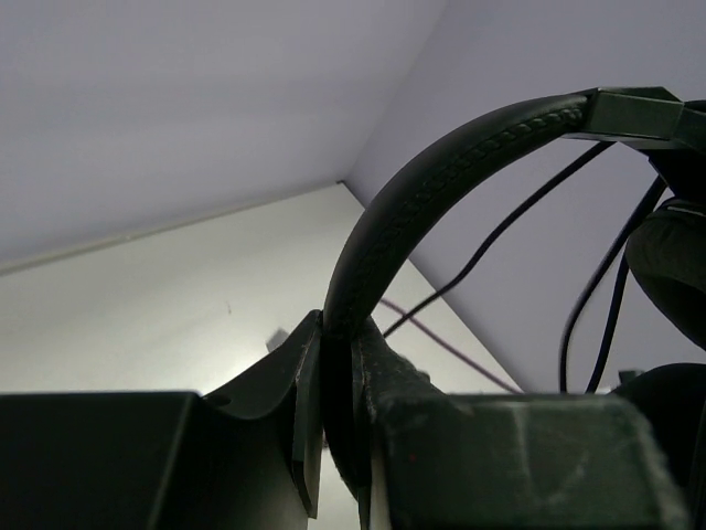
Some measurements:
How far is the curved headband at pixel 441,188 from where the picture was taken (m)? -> 0.109 m
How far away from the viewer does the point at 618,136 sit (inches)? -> 4.4 in
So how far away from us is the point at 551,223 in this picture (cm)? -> 79.6 cm
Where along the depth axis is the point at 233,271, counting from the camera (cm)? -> 79.0 cm
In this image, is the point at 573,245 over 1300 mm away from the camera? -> No
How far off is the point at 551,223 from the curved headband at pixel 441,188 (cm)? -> 77.0 cm
